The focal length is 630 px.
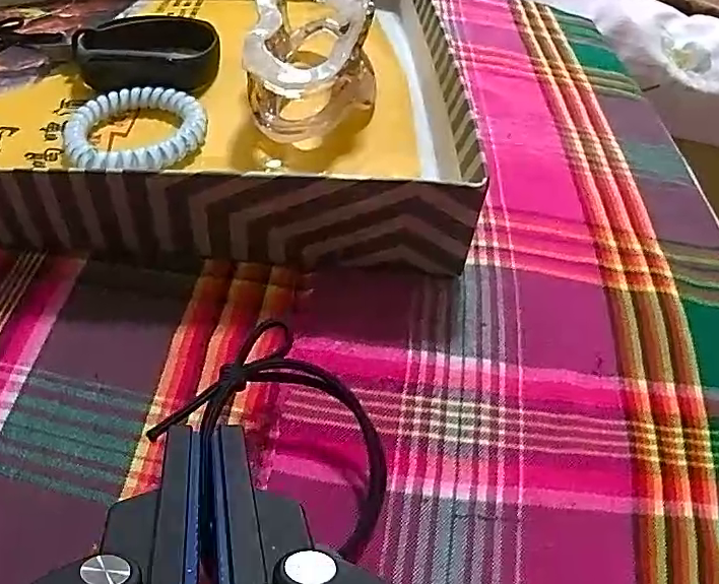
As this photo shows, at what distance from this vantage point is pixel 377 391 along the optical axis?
16.2 cm

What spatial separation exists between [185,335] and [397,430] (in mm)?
63

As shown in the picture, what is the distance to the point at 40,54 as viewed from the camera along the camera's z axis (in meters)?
0.265

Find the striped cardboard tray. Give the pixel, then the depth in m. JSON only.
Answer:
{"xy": [102, 217], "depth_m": 0.169}

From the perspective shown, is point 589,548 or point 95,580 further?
point 589,548

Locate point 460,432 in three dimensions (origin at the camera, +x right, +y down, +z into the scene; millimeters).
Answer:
(27, 35, 157)

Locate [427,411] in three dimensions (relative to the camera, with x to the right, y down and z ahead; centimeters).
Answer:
(1.8, 3.0, 16.0)

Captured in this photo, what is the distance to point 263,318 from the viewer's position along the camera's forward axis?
17.3cm

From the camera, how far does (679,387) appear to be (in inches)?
6.89

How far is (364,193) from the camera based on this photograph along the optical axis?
16.7 cm

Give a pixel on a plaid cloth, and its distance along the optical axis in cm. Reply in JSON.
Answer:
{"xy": [559, 319], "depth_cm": 18.8}

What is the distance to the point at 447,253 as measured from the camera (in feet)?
0.606

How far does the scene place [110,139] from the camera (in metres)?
0.219

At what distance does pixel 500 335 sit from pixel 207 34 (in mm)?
186

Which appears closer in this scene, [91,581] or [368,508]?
[91,581]

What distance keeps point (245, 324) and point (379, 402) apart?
43 mm

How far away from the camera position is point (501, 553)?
136 millimetres

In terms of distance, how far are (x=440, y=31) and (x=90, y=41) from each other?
0.154 m

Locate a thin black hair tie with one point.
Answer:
[366, 431]
